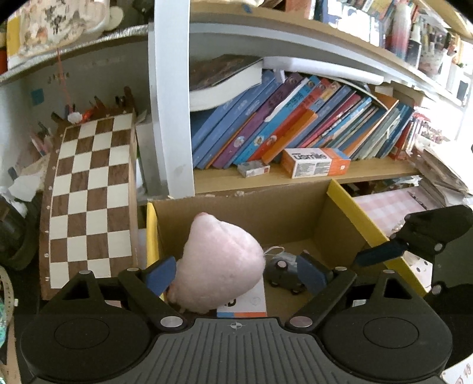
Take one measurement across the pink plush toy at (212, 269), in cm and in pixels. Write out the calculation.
True span ≈ 7.3 cm
Endpoints: (181, 257), (254, 285)
Span in the image = √((254 - 181)² + (285 - 257)²) = 78 px
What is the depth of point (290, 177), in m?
0.417
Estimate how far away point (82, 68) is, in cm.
36.3
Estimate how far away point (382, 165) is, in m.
0.523
